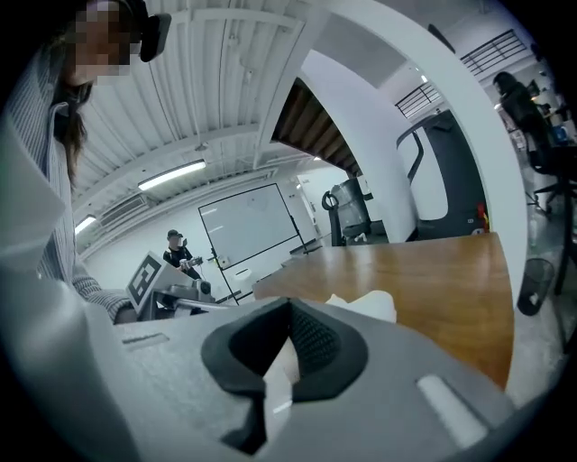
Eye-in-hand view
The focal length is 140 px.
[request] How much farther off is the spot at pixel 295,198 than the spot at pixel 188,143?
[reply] Close to 7.4 ft.
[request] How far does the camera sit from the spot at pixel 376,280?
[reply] 1.2 ft.
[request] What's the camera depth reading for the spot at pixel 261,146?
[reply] Roughly 7.8 ft.
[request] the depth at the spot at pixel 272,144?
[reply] About 8.1 ft from the camera.
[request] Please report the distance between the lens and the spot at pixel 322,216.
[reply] 12.8 ft.
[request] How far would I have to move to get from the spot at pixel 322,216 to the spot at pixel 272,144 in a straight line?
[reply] roughly 7.7 ft
